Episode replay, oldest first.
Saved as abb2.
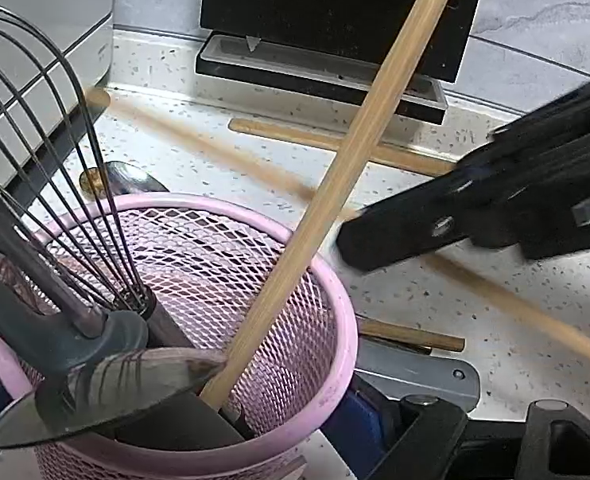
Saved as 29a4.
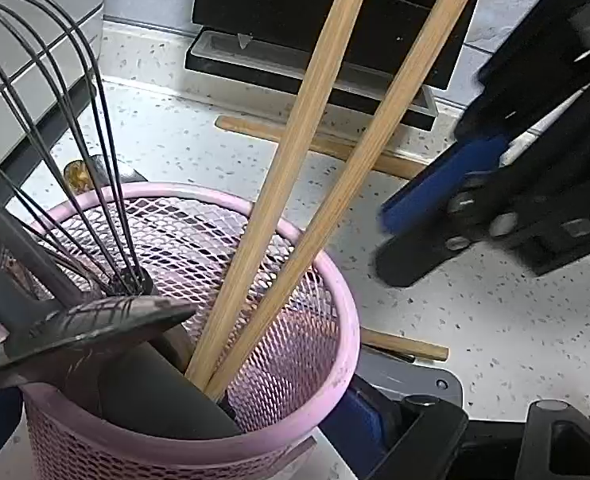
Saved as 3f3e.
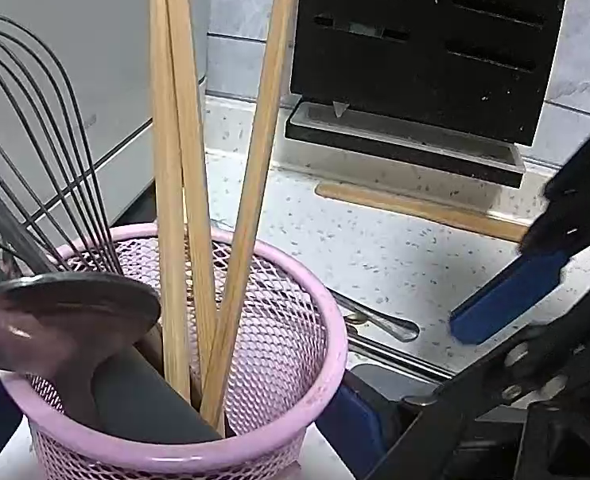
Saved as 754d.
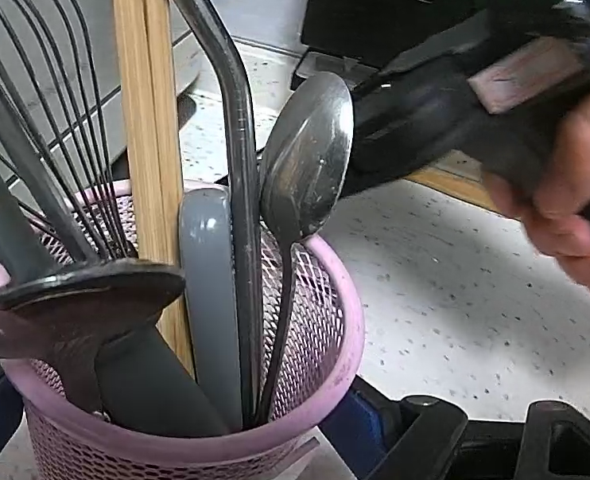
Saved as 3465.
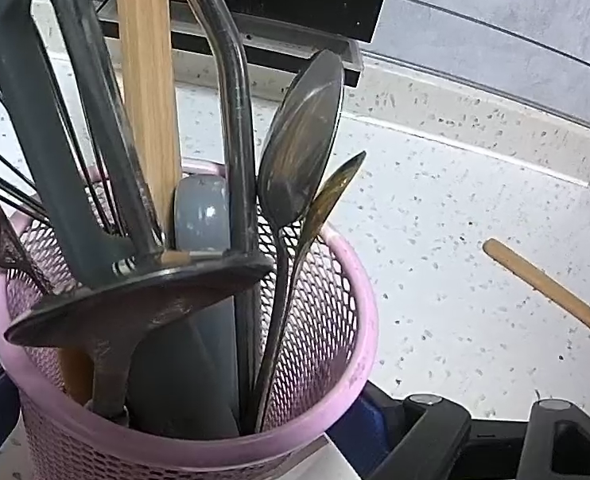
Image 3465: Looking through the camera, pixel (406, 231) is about 329 millimetres away.
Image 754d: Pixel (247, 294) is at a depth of 125 millimetres.
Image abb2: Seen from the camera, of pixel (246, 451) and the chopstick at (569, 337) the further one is the chopstick at (569, 337).
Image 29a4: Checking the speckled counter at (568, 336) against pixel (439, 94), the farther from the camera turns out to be pixel (439, 94).
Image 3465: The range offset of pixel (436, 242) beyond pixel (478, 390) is 69 millimetres.
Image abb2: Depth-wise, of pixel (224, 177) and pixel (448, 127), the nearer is pixel (224, 177).
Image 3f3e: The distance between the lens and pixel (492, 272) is 361 millimetres.
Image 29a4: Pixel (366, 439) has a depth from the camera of 115 millimetres.
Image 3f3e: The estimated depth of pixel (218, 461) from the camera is 102 millimetres.
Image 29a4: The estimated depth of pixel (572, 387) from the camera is 290 millimetres.
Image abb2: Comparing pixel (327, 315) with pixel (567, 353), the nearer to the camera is pixel (327, 315).
